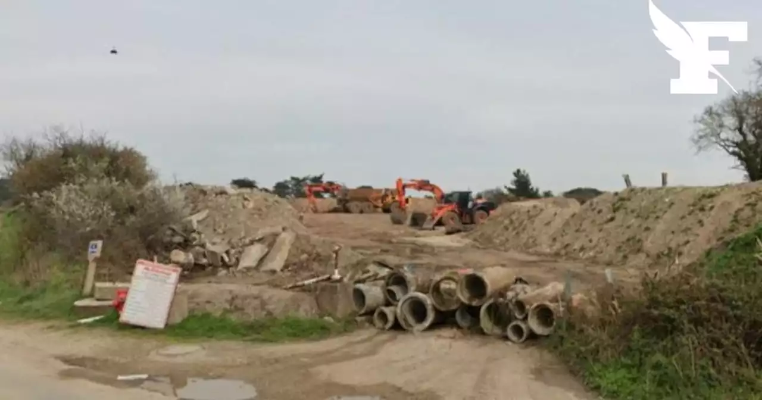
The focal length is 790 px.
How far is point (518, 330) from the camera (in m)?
10.164
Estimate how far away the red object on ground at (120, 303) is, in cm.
1170.3
